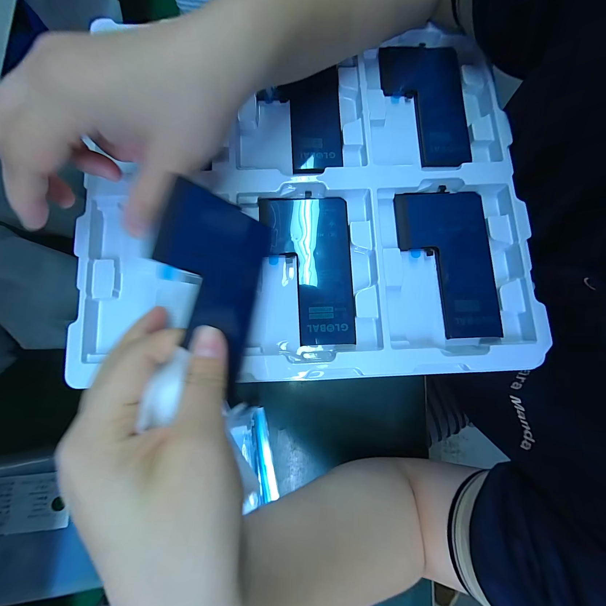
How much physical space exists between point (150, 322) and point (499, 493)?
26.1 cm

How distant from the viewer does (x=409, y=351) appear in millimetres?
176

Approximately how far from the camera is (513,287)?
0.624 ft

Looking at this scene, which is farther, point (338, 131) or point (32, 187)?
point (338, 131)

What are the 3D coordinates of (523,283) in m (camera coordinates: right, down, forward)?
(0.156, -0.014, 0.187)

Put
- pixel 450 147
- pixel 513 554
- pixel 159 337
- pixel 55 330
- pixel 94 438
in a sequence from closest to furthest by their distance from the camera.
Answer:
1. pixel 94 438
2. pixel 159 337
3. pixel 513 554
4. pixel 450 147
5. pixel 55 330

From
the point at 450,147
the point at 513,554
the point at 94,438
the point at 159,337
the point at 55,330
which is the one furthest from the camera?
the point at 55,330

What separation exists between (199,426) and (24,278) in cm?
31.5

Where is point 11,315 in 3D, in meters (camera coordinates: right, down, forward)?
(-0.308, 0.013, 0.279)

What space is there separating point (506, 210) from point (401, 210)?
0.08 m

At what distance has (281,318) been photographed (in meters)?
0.19

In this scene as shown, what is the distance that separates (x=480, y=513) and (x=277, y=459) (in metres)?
0.20

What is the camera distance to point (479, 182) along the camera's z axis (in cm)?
19.6

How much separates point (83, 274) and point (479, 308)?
10.88 inches

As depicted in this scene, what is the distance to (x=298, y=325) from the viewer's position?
0.19 metres

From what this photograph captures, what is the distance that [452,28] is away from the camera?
0.21 meters

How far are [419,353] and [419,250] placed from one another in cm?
7.6

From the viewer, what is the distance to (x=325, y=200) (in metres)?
0.20

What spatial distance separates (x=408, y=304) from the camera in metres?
0.20

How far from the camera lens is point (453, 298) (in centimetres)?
18.9

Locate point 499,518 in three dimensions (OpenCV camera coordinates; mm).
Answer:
(130, 143, 176)

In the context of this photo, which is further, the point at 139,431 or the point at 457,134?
the point at 457,134
